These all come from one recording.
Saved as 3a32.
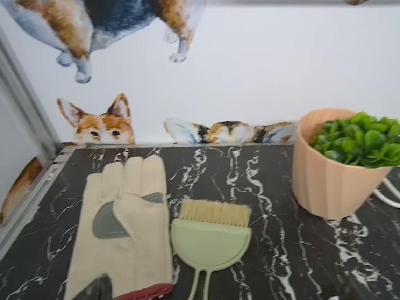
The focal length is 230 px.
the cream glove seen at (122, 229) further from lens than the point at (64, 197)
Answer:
No
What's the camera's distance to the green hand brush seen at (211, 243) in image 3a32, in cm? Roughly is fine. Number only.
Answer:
33
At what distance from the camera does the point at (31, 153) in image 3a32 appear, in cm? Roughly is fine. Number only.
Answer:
54
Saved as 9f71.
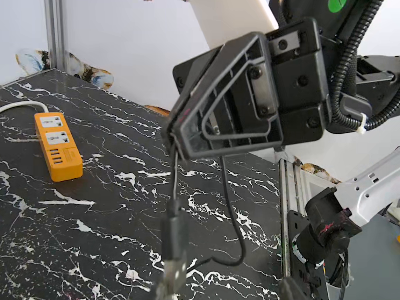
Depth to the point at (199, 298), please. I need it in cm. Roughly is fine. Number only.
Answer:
36
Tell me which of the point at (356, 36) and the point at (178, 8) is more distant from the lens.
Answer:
point at (178, 8)
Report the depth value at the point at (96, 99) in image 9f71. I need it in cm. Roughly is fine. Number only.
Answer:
67
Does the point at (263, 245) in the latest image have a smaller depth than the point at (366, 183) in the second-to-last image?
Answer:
No
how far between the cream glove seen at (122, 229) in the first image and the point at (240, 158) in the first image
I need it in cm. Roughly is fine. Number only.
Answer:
24
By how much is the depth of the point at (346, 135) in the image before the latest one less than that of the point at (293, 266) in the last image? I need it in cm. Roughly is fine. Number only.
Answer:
14
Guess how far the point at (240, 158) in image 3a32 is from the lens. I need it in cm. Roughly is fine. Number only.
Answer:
47
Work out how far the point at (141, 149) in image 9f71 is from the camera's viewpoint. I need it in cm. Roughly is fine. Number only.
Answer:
57
